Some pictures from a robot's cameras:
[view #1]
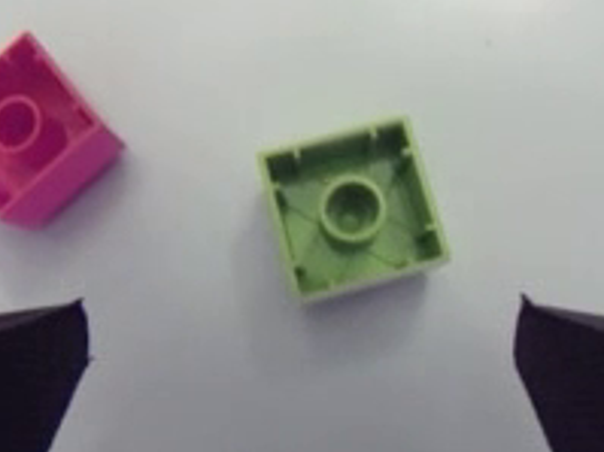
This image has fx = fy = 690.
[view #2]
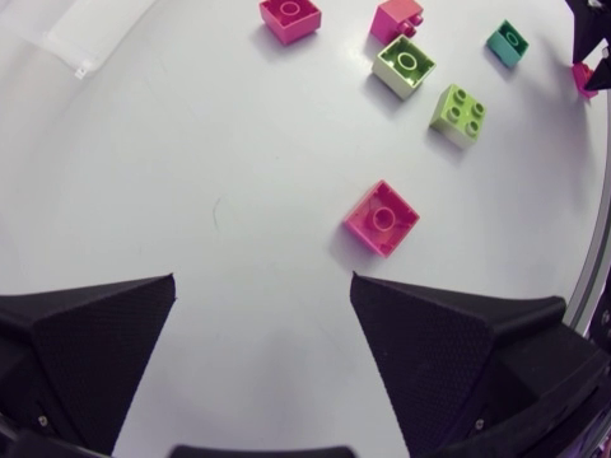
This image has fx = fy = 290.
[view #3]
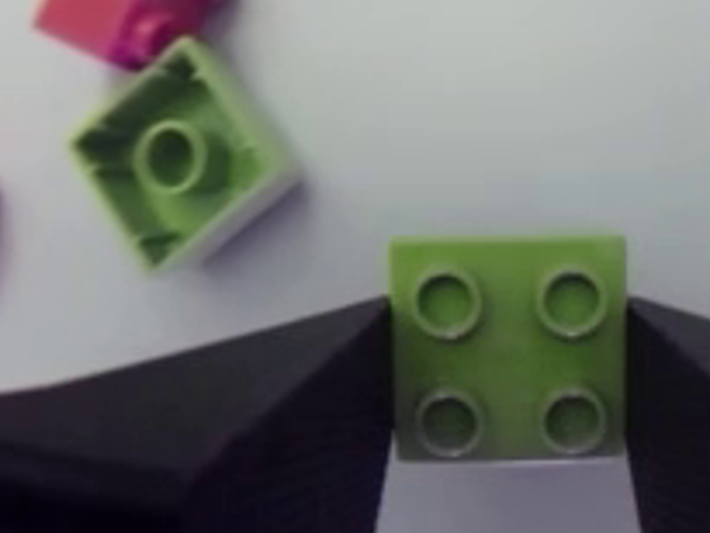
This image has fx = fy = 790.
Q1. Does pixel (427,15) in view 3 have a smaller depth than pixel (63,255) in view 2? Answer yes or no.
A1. yes

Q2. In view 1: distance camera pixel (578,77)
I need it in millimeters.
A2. 160

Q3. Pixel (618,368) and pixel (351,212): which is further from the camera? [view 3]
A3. pixel (351,212)

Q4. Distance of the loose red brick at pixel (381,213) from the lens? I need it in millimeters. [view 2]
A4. 163

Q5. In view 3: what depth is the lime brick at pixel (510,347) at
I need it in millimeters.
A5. 108

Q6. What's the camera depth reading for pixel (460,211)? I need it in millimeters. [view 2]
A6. 181

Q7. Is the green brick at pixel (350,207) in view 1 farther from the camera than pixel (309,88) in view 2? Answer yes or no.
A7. no

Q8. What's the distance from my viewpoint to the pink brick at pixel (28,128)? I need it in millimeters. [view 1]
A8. 149

